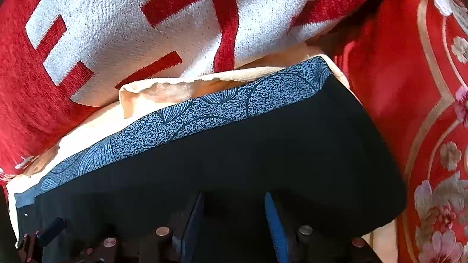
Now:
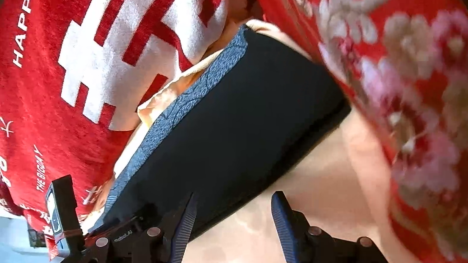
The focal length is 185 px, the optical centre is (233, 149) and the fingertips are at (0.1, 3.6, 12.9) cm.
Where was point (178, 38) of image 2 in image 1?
[237, 23]
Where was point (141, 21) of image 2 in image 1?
out of view
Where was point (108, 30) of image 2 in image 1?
out of view
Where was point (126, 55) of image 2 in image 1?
[152, 4]
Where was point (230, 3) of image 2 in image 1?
[326, 28]
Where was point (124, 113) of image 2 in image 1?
[101, 86]
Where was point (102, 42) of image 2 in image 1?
out of view
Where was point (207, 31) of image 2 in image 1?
[283, 40]
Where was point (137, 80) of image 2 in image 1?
[142, 47]
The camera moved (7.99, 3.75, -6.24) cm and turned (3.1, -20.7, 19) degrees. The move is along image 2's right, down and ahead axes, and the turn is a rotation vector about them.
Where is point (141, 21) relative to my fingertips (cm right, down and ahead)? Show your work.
In image 1: out of view, so can't triangulate
Estimated depth: about 14.9 cm
Right of the camera: about -10.3 cm
Down from the camera: about -14.4 cm
From the fingertips = (right, down, depth) - fingertips = (-10.3, -14.4, 14.9) - (0.1, 3.6, 12.9) = (-10.4, -18.0, 2.0) cm
Between the fingers? no
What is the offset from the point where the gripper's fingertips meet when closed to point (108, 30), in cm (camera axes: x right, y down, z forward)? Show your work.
In image 1: out of view, so can't triangulate
Estimated depth: about 14.0 cm
Right of the camera: about -14.3 cm
Down from the camera: about -13.7 cm
From the fingertips = (right, down, depth) - fingertips = (-14.3, -13.7, 14.0) - (0.1, 3.6, 12.9) = (-14.4, -17.3, 1.1) cm
Between the fingers? no
